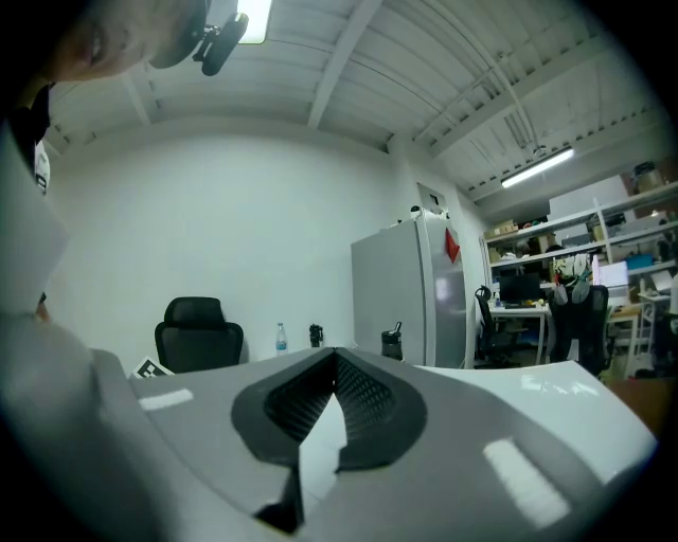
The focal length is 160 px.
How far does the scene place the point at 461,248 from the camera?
1.49 m

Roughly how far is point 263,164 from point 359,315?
4.305ft

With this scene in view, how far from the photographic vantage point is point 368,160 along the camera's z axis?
4.709 ft

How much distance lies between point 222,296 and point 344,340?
850mm

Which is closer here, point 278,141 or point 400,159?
point 278,141

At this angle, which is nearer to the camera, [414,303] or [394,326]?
[414,303]

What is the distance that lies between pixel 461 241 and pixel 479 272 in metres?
1.06

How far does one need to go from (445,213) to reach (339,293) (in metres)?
1.39

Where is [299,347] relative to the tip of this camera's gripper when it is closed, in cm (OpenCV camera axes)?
(-24.6, 45.6, 85.5)

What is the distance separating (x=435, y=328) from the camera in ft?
1.87

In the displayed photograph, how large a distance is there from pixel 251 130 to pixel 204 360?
68.35 inches

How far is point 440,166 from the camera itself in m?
1.63

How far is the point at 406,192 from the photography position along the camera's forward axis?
1.40 metres

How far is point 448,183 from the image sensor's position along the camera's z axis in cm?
162.8

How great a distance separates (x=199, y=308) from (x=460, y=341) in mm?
1481

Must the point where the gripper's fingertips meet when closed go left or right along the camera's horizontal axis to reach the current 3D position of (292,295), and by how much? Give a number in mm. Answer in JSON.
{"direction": "left", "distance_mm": 284}

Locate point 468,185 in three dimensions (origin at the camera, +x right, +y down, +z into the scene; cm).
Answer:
(237.9, -153.0, 223.2)

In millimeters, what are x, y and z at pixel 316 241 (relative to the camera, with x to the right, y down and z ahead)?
(-155, -195, 1107)

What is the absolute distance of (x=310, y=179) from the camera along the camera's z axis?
1160mm

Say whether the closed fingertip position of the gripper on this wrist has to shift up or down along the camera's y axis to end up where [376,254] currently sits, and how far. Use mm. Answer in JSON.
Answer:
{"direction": "up", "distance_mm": 138}

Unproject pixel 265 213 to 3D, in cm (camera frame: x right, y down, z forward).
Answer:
(-49.4, -38.2, 99.7)

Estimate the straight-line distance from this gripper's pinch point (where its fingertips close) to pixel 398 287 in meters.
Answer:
0.71

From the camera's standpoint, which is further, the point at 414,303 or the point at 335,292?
the point at 335,292

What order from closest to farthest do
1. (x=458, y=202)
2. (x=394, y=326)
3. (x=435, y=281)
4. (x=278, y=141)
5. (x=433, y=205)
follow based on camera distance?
(x=435, y=281), (x=394, y=326), (x=278, y=141), (x=433, y=205), (x=458, y=202)

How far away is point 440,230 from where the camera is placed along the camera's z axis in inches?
28.05

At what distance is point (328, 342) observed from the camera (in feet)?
3.40

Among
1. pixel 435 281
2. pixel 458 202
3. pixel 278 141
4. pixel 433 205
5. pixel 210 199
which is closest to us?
pixel 435 281
